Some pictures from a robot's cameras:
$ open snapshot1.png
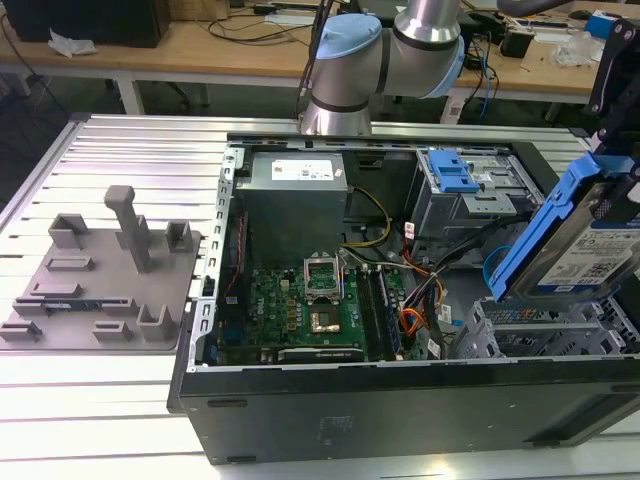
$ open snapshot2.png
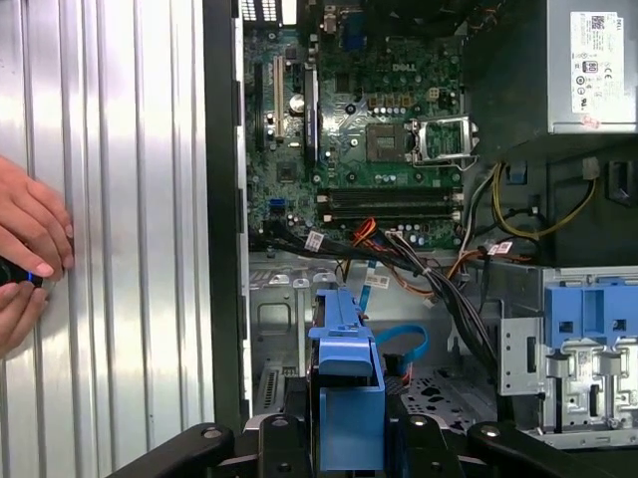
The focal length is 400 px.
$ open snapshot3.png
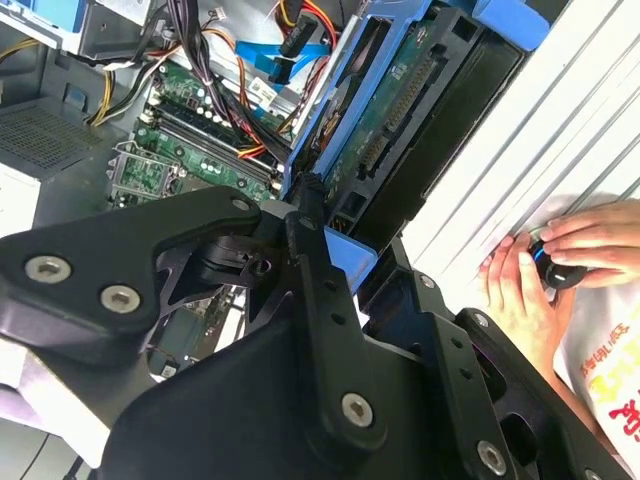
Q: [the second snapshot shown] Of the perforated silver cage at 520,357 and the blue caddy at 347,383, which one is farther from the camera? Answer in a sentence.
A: Comparing how far the blue caddy at 347,383 and the perforated silver cage at 520,357 are from the camera, the farther is the perforated silver cage.
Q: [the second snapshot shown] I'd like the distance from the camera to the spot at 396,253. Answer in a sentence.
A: The spot at 396,253 has a depth from the camera of 389 mm.
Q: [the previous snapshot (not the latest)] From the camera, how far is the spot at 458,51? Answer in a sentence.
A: The scene depth at the spot at 458,51 is 440 mm.
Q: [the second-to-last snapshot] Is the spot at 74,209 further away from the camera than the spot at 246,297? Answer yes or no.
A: yes
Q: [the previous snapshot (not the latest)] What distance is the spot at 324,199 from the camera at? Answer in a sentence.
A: Seen from the camera, the spot at 324,199 lies at a depth of 417 mm.
